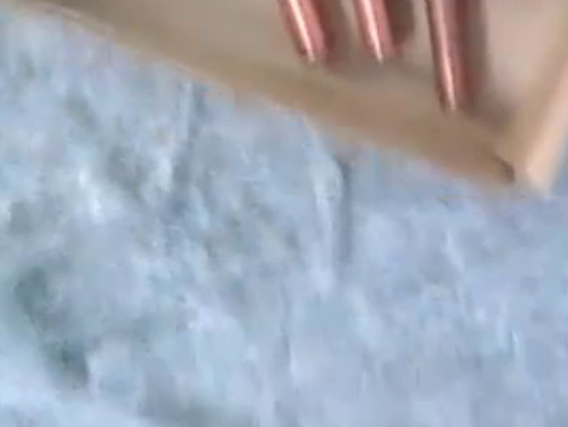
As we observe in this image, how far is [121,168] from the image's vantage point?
0.255 meters

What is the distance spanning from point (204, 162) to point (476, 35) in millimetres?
74

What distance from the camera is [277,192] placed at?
0.247 metres

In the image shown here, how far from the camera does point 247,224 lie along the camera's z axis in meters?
0.250

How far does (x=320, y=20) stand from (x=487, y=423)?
0.107 meters

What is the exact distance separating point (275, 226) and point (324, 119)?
3.8cm

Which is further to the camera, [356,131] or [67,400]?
[67,400]

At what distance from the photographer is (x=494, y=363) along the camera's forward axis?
0.783ft

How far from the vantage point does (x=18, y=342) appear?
10.50 inches

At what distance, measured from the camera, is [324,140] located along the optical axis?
24.3cm

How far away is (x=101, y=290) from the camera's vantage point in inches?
10.24

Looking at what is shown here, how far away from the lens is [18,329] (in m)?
0.266

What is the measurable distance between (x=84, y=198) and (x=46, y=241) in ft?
0.050

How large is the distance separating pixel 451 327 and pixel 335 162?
0.050 m

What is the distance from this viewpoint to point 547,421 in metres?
0.236

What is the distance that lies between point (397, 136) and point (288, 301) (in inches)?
2.16

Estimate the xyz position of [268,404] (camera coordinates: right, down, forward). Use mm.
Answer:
(-4, 50, 254)

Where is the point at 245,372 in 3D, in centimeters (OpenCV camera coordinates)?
(-1.0, 4.1, 25.4)

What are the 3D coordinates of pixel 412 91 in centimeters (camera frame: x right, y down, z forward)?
(3.1, -3.0, 23.9)
